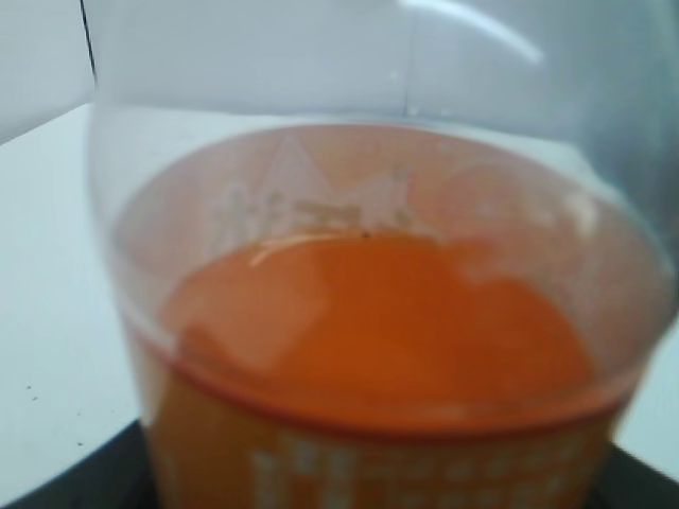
Operator: Of point column 29, row 105 and point column 4, row 158, which sits deeper in the scene?
Robot: point column 29, row 105
Operator: What depth does the camera see point column 54, row 58 at, in cm? No need to be exact.
Robot: 58
Operator: How far does point column 28, row 332 sit from point column 4, row 158, in cm? No need to be exact.
Robot: 26
Operator: Camera-to-point column 54, row 66 range, in cm? No need to be exact.
Robot: 58
Operator: Along the viewing direction, how far away is point column 91, row 369, in cm? No need to be exact.
Robot: 25
Operator: What's the z-distance of point column 103, row 392 from the camera, in cm? No need to be exact.
Robot: 24
Operator: Point column 28, row 332 closer than 10 centimeters to the lens?
Robot: No
